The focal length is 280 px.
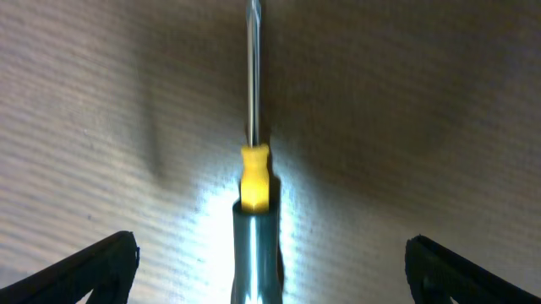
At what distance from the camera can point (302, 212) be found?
0.399 feet

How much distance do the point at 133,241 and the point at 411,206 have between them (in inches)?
4.38

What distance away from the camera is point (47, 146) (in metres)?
0.12

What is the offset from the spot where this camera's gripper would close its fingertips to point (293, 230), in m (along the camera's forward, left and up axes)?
(0.029, -0.011, -0.002)

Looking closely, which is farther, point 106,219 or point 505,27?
point 106,219

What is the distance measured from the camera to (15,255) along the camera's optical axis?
0.445 feet

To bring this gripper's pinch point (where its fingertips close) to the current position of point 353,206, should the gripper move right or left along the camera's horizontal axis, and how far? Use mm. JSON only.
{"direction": "right", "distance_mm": 36}

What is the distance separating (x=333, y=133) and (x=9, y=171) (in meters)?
0.14

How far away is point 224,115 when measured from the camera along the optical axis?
110mm

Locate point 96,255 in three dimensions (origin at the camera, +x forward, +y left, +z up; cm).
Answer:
(7.5, 4.8, -2.8)

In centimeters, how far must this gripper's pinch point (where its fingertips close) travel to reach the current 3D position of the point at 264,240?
1.4

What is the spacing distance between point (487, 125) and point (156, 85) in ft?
0.43

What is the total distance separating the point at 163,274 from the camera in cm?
13.5

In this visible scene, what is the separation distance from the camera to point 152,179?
0.393 feet

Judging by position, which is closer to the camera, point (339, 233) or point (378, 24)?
point (378, 24)

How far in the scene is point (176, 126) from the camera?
112 millimetres

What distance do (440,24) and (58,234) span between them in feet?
0.61

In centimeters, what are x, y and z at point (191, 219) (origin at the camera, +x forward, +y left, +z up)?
(12.5, 3.7, -3.1)

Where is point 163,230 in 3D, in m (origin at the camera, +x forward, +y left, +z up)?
(0.127, 0.051, -0.037)

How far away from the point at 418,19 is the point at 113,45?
113 mm

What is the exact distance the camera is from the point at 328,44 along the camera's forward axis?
0.10 metres

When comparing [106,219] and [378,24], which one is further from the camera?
[106,219]

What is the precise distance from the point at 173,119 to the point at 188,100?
0.033ft

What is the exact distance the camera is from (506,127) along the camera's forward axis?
0.351 ft

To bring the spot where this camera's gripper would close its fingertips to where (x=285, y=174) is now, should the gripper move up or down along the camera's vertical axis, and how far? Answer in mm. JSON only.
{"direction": "up", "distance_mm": 24}
